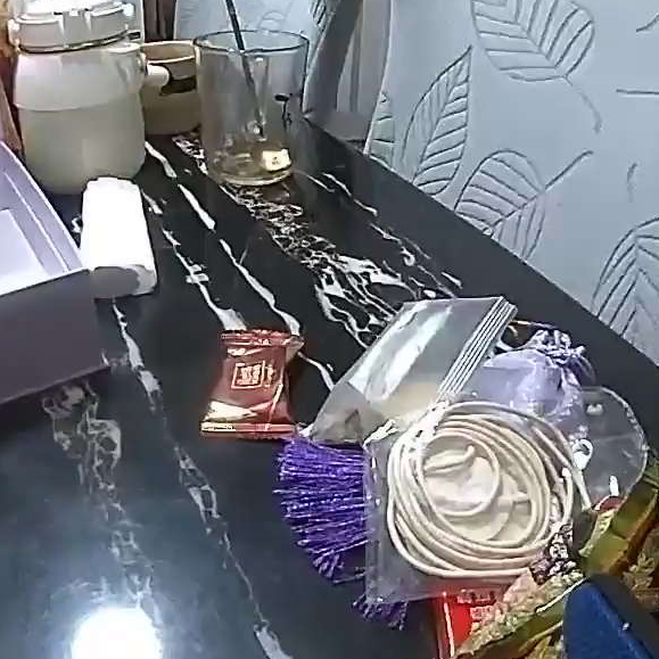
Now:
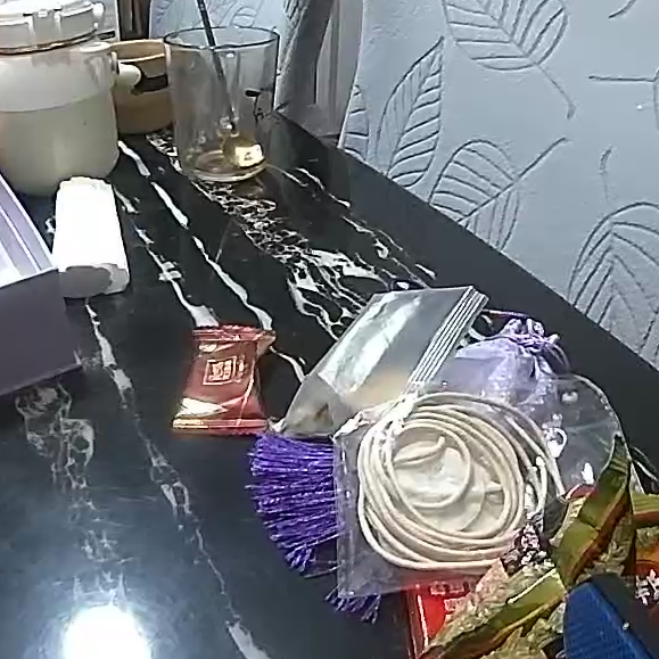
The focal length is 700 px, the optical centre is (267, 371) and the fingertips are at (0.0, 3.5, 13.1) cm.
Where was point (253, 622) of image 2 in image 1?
[280, 626]
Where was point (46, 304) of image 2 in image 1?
[74, 304]
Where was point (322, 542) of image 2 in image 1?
[351, 548]
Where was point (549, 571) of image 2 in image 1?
[577, 580]
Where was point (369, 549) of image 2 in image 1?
[397, 556]
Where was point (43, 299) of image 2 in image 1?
[72, 299]
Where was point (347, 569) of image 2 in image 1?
[376, 576]
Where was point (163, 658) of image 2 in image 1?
out of view
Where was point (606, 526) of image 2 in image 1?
[635, 538]
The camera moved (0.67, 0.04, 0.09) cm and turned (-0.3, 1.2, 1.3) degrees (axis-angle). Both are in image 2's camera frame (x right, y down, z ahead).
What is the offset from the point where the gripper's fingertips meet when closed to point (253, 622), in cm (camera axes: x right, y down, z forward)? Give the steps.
In image 1: (280, 626)
Lens distortion: too large to triangulate
Depth ≈ 23.6 cm
Right of the camera ≈ -0.5 cm
Down from the camera ≈ 8.8 cm
Offset = (right, down, depth) − fingertips = (-0.5, 8.8, 23.6) − (0.0, 3.5, 13.1) = (-0.5, 5.3, 10.5) cm
If I closed now, would that point be between the fingertips? no
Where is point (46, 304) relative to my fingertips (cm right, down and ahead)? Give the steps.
In image 1: (74, 304)
Lens distortion: too large to triangulate
Depth ≈ 31.8 cm
Right of the camera ≈ -10.5 cm
Down from the camera ≈ -3.2 cm
Offset = (right, down, depth) − fingertips = (-10.5, -3.2, 31.8) − (0.0, 3.5, 13.1) = (-10.5, -6.7, 18.7) cm
If I closed now, would that point be between the fingertips? no
